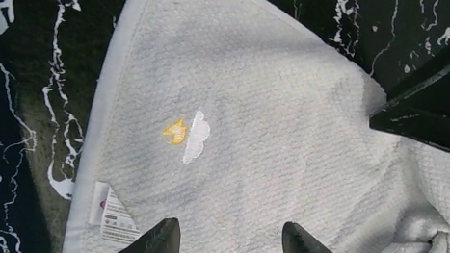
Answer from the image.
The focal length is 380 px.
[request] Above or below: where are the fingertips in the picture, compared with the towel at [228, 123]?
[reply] below
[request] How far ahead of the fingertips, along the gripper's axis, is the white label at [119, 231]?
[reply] approx. 6.4cm
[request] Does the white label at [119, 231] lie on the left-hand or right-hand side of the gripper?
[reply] left
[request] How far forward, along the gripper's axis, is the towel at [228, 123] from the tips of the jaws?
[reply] approx. 13.4cm
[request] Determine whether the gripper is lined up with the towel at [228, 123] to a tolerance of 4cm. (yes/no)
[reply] no
